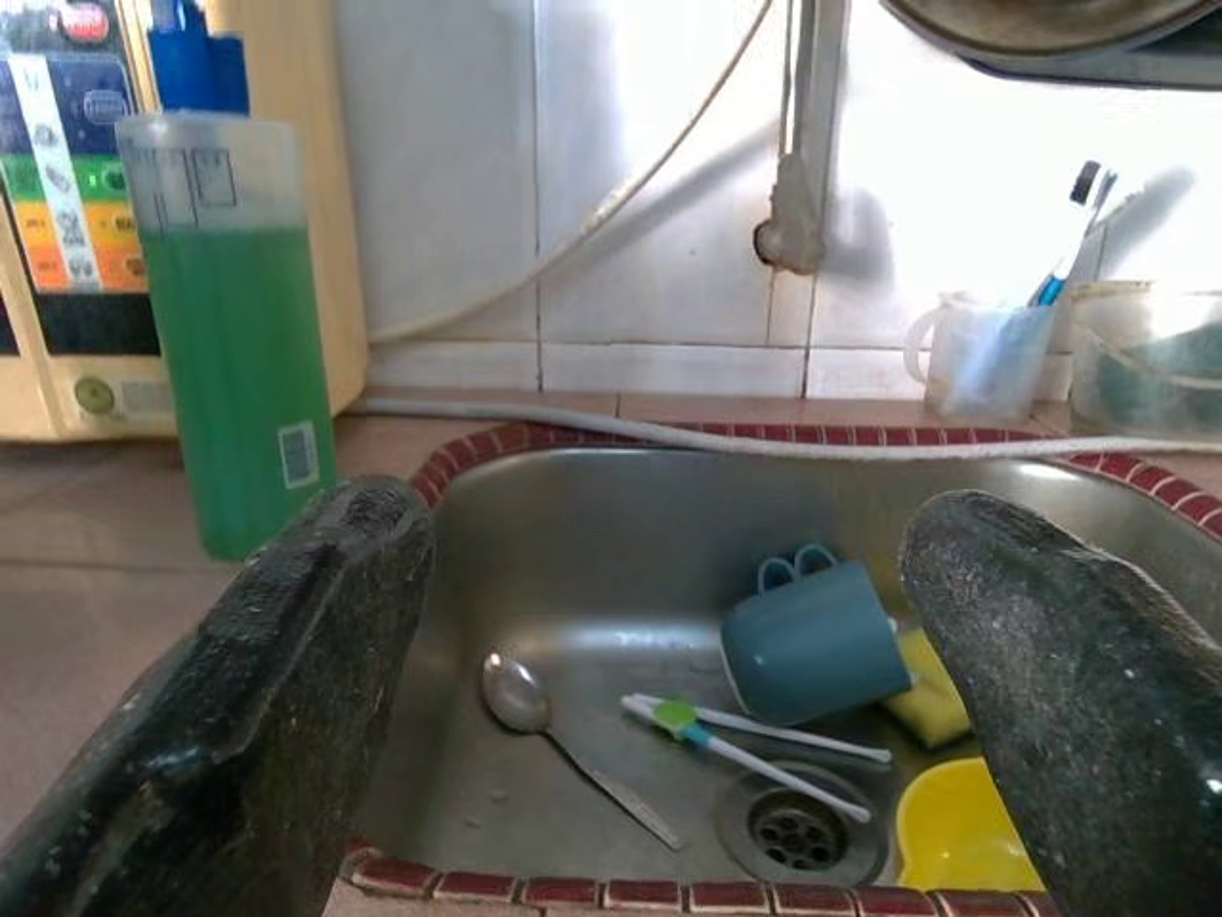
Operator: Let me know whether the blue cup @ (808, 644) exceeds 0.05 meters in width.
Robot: yep
